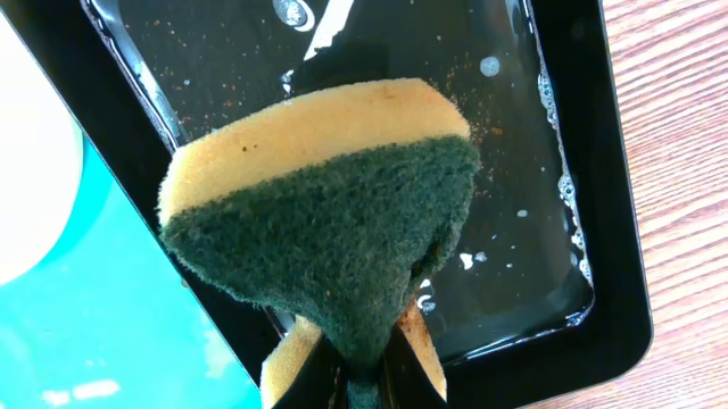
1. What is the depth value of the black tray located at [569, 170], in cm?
18.2 cm
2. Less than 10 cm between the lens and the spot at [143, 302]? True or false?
False
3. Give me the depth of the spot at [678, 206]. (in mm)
197 mm
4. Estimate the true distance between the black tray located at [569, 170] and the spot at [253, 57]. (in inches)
6.3 in
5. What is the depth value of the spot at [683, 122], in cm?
18.2 cm
